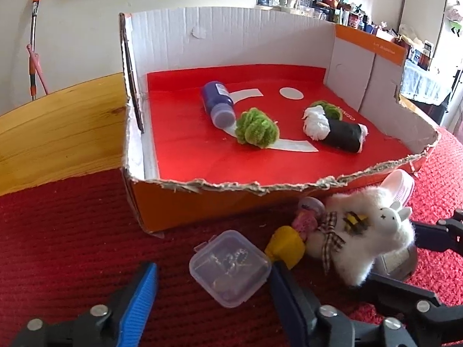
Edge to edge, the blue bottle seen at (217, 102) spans 2.6 centimetres.
